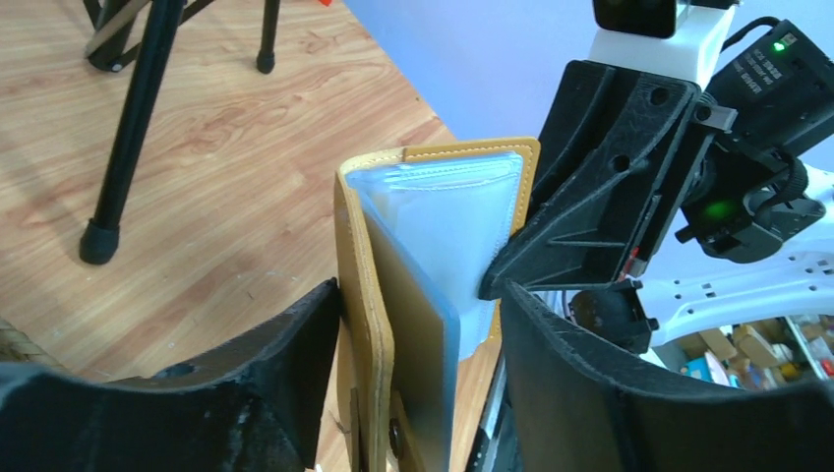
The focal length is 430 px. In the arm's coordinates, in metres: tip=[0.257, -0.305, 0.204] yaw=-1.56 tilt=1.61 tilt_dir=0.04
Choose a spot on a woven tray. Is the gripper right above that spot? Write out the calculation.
Woven tray: at (22, 351)
Going straight down, the gripper lands at: (220, 428)
Error right in the picture ≈ -0.102 m
Error up in the picture ≈ -0.006 m, after correcting for the viewing angle (in raw pixels, the point is above the landing spot)
Picture right, in the arm's axes = (cos(yaw), sin(yaw)) = (cos(-1.56), sin(-1.56)) = (0.011, -1.000)
Picture up, in the arm's axes = (-sin(yaw), cos(yaw)) = (1.000, 0.011)
Move = error right × picture right + error up × picture up = -0.102 × (0.011, -1.000) + (-0.006) × (1.000, 0.011) = (-0.007, 0.102) m
New position = tip + move = (0.257, -0.305) + (-0.007, 0.102) = (0.250, -0.203) m
Distance to move = √((-0.007)² + 0.102²) = 0.102 m
Lined up (within 0.02 m)? 0.102 ≥ 0.02, so no
